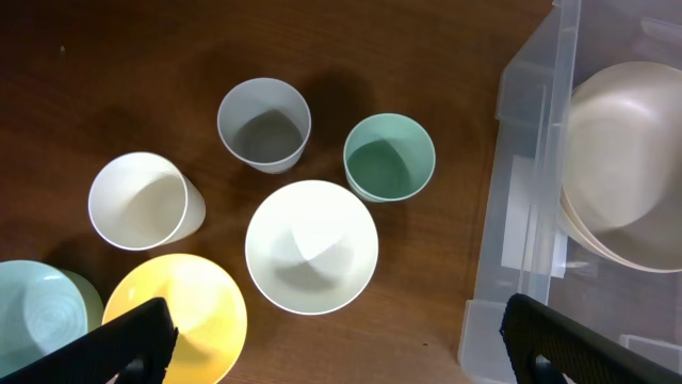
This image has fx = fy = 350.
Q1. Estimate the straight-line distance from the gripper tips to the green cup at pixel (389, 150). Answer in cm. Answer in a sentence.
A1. The straight-line distance between the gripper tips and the green cup at pixel (389, 150) is 29 centimetres.

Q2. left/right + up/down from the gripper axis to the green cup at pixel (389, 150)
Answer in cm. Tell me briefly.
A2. It's 5 centimetres right and 5 centimetres down.

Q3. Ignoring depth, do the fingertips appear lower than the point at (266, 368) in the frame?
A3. No.

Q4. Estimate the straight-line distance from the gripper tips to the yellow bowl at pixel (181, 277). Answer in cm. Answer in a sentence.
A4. The straight-line distance between the gripper tips and the yellow bowl is 29 centimetres.

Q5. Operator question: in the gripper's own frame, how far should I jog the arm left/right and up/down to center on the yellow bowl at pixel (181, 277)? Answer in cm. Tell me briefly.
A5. Shift 16 centimetres left and 15 centimetres down.

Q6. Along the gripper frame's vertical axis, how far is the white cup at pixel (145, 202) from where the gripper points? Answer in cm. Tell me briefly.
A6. It's 9 centimetres down in the gripper's frame.

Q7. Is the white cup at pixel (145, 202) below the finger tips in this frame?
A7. No.

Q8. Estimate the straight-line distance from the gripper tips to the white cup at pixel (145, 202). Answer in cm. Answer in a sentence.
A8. The straight-line distance between the gripper tips and the white cup at pixel (145, 202) is 31 centimetres.

